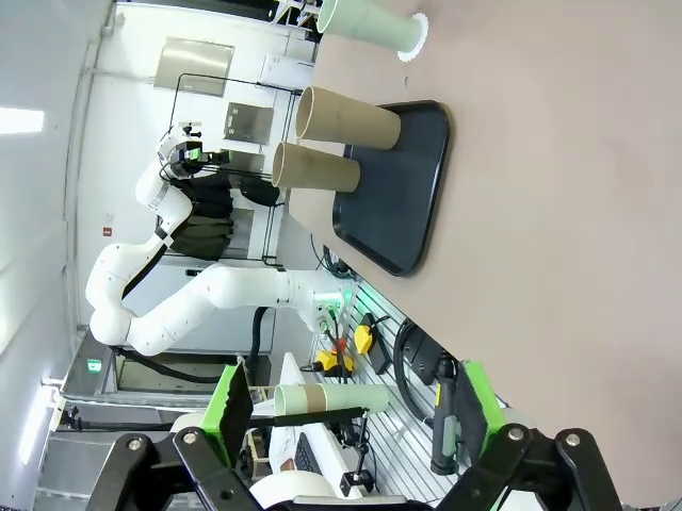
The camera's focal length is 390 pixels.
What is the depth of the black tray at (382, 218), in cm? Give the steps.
True size ≈ 26.4 cm
Edge pixels: (373, 260), (405, 103)
Apparent size = √((405 - 373)² + (260 - 103)²) = 160 px
Depth = focal length × true size / apparent size = 390 × 26.4 / 160 = 64.3 cm
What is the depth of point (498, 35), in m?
0.397
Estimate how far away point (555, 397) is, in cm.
31.3
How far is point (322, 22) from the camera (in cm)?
55.5
